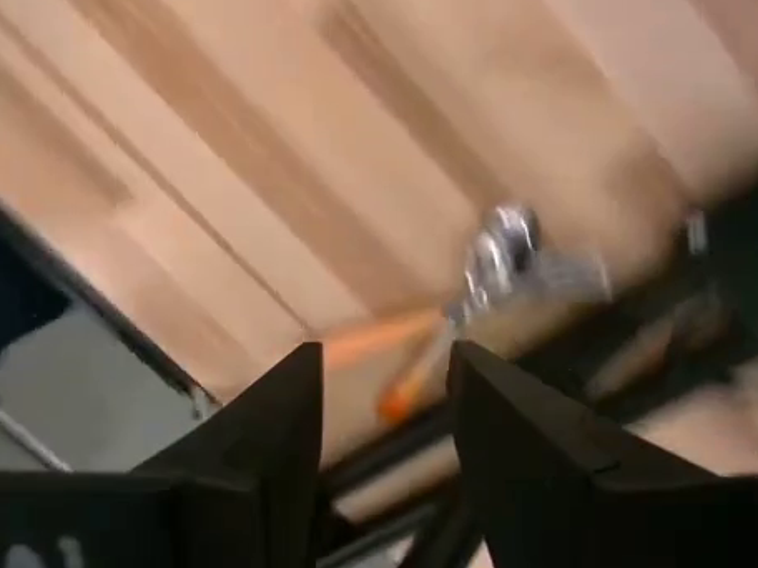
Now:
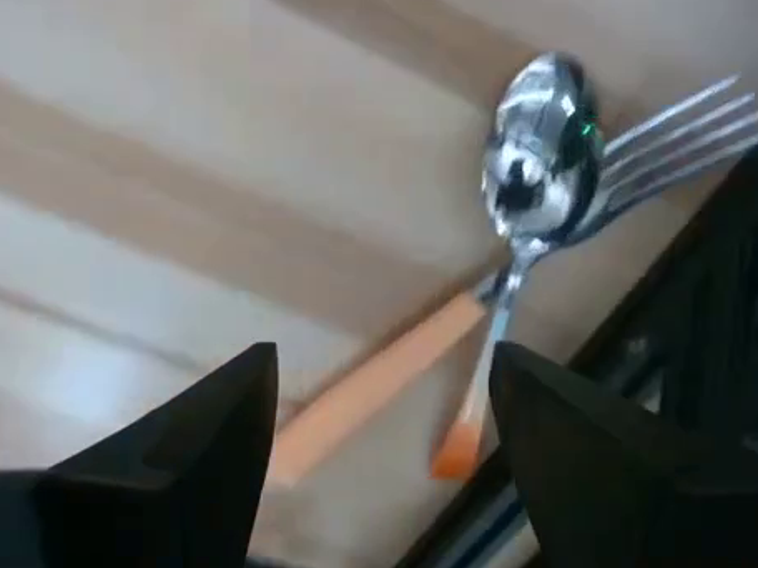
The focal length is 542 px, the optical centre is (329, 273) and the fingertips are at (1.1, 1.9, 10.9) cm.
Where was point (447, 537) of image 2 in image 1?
[369, 453]
